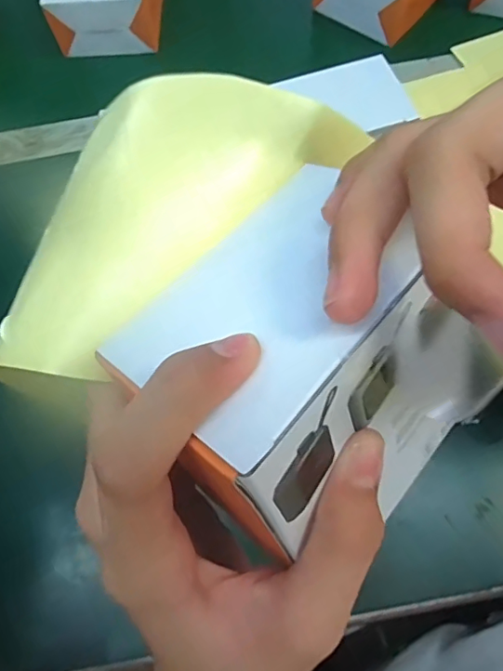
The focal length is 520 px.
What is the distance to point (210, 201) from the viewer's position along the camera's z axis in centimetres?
16.1

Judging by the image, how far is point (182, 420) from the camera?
4.76 inches

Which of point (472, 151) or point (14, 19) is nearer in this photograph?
point (472, 151)

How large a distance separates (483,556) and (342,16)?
49.7cm

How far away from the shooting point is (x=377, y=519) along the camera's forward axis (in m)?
0.150

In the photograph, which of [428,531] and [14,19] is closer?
[428,531]

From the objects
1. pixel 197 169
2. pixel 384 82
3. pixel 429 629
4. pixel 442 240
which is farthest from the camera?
pixel 429 629

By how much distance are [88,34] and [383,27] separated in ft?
0.964

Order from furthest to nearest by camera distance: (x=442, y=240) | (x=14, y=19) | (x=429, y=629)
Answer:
1. (x=14, y=19)
2. (x=429, y=629)
3. (x=442, y=240)

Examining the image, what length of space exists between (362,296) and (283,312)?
2.6 centimetres

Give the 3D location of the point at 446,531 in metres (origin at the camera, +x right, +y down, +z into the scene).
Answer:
(0.125, 0.123, 0.348)

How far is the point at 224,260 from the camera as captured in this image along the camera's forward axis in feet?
0.503

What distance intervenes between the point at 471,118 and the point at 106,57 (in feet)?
1.712

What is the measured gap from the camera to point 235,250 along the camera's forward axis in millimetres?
155

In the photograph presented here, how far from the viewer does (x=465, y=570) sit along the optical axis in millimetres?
340

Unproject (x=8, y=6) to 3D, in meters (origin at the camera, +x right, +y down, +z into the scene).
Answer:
(-0.350, -0.476, 0.707)

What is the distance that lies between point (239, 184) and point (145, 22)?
1.395ft

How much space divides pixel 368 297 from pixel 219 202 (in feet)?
0.211

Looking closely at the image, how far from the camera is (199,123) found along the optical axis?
0.557 feet

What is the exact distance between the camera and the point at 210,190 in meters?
0.162

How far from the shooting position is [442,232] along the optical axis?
111 mm

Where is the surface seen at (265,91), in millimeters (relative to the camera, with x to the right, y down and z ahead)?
(5, -86, 175)
